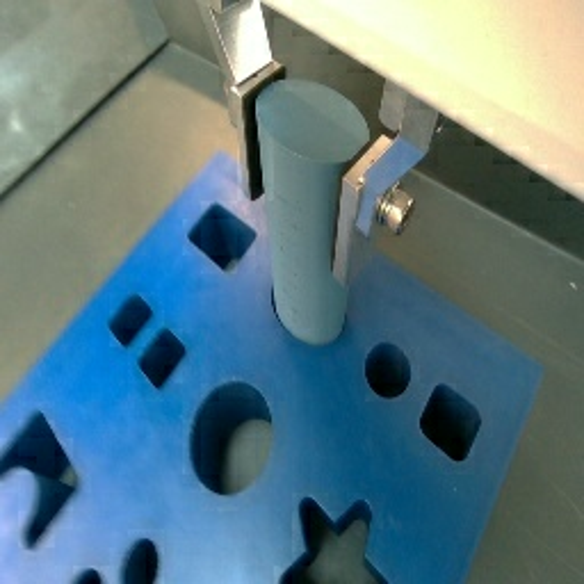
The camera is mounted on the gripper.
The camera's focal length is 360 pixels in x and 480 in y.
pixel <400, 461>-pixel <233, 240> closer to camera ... Pixel <400, 461>.
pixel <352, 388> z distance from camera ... 18.1 cm.
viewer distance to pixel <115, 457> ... 18.6 cm.
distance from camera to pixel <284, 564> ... 15.4 cm.
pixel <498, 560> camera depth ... 18.3 cm.
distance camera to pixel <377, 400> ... 17.6 cm.
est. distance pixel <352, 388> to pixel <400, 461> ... 3.4 cm.
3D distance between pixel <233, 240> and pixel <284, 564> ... 16.8 cm.
